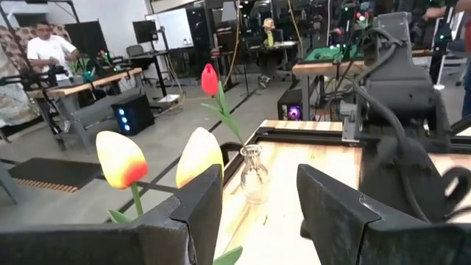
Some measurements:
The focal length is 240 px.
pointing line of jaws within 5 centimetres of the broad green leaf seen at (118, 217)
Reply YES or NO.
NO

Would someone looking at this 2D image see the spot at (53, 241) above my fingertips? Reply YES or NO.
NO

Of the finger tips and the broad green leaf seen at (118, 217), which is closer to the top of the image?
the finger tips

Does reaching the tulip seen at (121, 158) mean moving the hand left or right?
left

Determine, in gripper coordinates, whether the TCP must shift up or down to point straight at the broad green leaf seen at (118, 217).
down

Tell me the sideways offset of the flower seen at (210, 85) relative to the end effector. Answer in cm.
left 5.9

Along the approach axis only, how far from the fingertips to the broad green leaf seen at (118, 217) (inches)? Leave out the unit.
2.0

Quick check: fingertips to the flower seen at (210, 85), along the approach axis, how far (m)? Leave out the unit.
0.317

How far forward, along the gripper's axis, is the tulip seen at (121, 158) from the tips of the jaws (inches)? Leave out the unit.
2.4

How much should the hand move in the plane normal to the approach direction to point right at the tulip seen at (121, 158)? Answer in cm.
left 9.6, down 2.1

